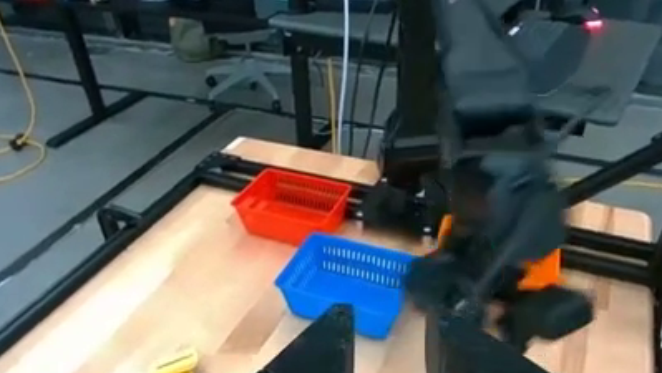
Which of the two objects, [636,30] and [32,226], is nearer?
[636,30]

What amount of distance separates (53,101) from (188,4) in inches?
73.39

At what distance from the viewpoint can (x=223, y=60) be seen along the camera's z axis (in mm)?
3976

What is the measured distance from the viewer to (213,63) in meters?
4.01

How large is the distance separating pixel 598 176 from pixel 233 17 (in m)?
1.80

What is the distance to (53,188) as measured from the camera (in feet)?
8.81

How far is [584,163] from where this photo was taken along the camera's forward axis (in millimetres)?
2618

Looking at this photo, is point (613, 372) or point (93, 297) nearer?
point (613, 372)

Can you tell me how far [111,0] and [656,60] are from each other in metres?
3.21

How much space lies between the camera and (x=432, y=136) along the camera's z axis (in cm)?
72.6

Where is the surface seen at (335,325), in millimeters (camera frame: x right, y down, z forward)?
(1, 24, 92)

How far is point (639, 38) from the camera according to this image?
1.32 m

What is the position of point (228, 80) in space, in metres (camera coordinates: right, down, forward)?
(-0.668, -0.683, 3.572)

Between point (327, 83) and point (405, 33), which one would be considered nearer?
point (405, 33)

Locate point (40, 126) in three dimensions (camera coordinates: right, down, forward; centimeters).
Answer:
(-175.7, -35.7, 329.6)

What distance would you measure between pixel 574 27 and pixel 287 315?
111.6cm

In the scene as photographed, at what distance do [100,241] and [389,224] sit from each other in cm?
184.4

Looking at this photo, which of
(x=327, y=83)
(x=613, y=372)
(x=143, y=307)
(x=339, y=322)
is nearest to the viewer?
(x=339, y=322)

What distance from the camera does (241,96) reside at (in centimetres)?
355.1

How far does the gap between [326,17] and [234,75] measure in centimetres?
239.1

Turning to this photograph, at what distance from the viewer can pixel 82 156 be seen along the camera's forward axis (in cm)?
295.3

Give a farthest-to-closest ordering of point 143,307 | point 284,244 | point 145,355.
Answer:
point 284,244, point 143,307, point 145,355

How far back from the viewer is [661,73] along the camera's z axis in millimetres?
3338
